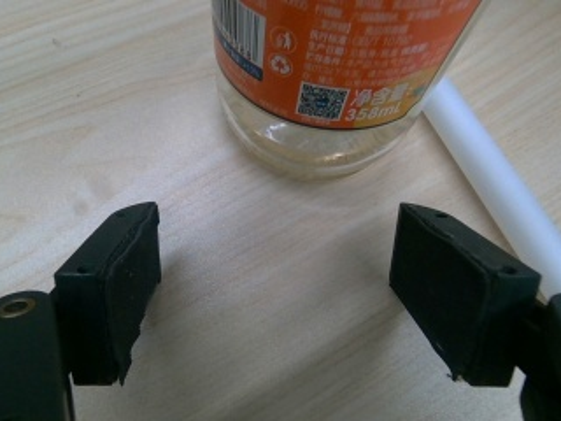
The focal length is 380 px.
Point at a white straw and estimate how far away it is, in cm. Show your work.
Location: (539, 242)
Edges: (491, 213), (527, 187)
Apparent size = √((527 − 491)² + (213 − 187)²) = 44 px
Physical size ≈ 1.2 cm
Distance = focal length × physical size ÷ apparent size = 380 × 1.2 ÷ 44 = 10.4 cm
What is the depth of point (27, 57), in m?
0.144
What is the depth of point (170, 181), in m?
0.121
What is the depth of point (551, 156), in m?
0.125
